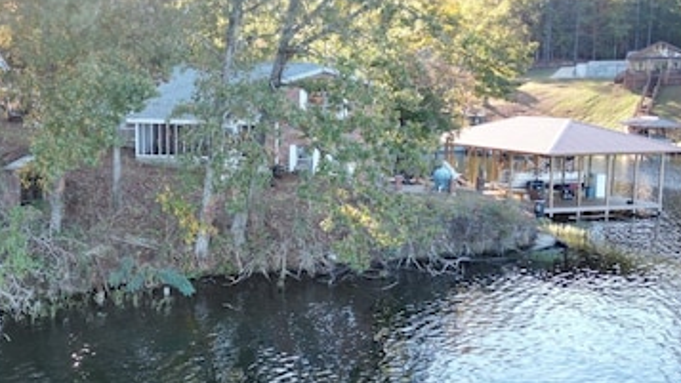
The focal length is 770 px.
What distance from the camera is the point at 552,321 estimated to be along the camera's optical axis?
2098cm

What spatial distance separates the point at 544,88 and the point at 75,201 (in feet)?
198

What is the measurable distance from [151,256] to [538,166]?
2266cm

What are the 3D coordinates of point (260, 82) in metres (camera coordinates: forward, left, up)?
(22.07, 2.32, 3.12)

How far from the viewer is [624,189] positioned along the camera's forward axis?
41906 mm

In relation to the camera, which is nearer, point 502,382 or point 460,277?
point 502,382

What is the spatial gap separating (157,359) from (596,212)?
922 inches

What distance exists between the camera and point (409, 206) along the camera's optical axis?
23034 mm

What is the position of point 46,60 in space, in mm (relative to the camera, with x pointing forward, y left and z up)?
(20140, 7877, 3535)

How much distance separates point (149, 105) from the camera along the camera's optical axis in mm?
29888

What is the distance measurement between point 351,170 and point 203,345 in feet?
26.6

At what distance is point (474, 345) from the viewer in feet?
62.7

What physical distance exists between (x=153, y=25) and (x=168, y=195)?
5.69m

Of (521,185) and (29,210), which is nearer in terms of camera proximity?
(29,210)

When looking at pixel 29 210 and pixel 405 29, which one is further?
pixel 405 29

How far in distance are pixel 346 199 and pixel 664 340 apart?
30.7ft

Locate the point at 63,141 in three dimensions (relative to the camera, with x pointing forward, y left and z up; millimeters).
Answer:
(19605, 7229, 1301)

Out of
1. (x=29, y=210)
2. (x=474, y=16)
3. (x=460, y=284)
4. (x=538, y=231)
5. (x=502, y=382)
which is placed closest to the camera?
(x=502, y=382)

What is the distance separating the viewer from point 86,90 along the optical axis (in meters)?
18.8

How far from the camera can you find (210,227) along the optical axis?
23895mm

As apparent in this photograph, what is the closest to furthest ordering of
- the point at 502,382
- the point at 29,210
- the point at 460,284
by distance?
the point at 502,382
the point at 29,210
the point at 460,284

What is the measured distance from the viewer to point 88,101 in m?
19.0

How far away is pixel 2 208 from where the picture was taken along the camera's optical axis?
69.4 ft
